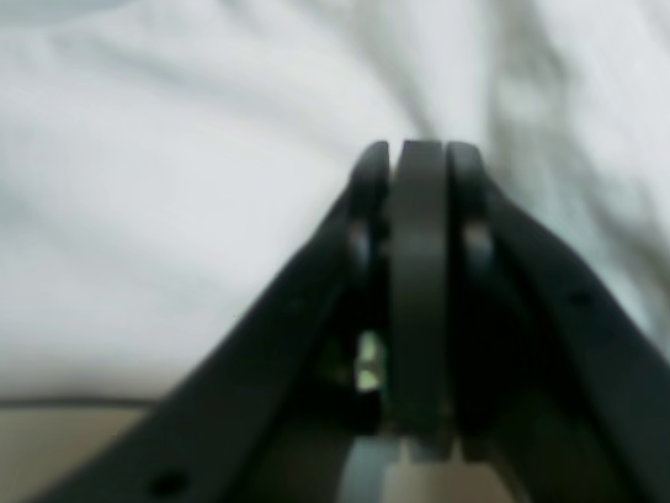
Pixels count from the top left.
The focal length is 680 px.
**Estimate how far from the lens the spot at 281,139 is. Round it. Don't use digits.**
Thirteen centimetres

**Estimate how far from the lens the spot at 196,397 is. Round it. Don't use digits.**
Seven centimetres

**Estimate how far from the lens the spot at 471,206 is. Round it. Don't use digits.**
Nine centimetres

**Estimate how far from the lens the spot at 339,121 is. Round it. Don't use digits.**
Thirteen centimetres

